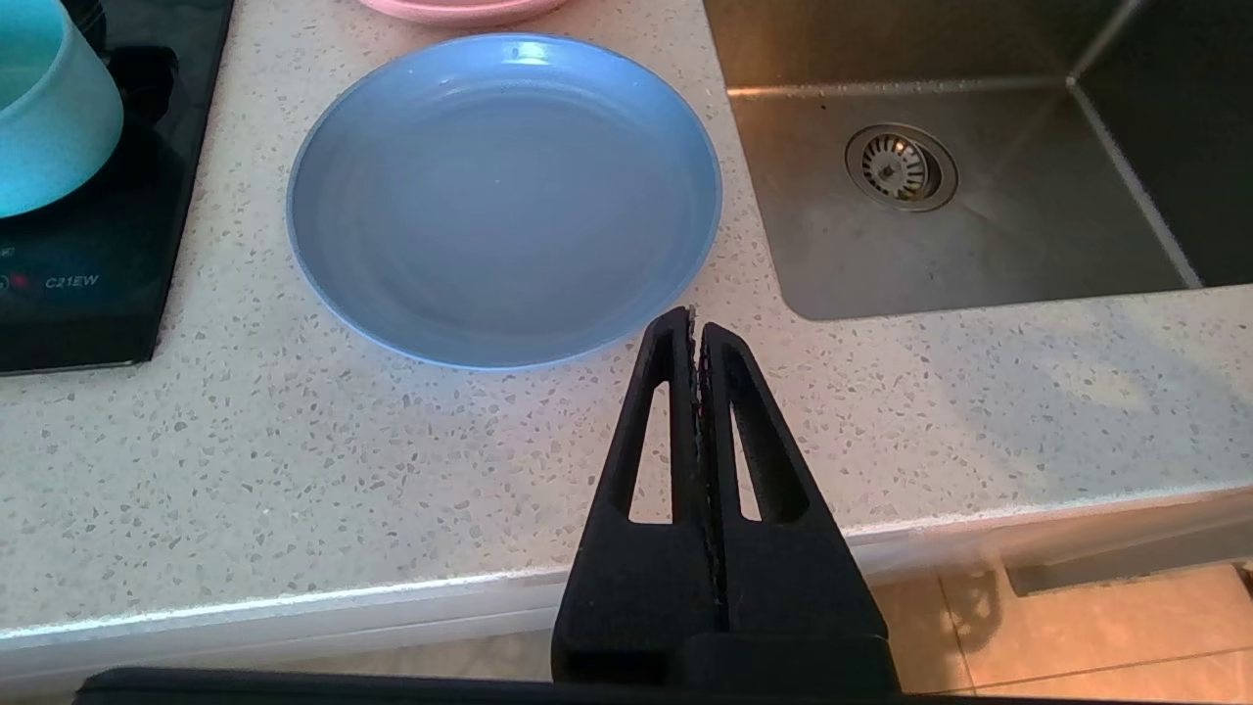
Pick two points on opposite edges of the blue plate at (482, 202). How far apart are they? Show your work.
Actual span ~ 19.2 cm
Edges: (286, 202), (720, 202)
Span in pixels = 720 - 286 = 434 px
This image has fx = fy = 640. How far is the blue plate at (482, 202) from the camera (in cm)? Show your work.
Depth = focal length * actual span / span in pixels = 640 * 19.2 / 434 = 28.3 cm
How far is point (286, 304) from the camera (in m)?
0.27
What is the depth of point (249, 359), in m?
0.26
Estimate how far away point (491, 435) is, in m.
0.26
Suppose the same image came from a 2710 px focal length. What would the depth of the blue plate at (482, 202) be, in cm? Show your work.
Depth = focal length * actual span / span in pixels = 2710 * 19.2 / 434 = 119.9 cm
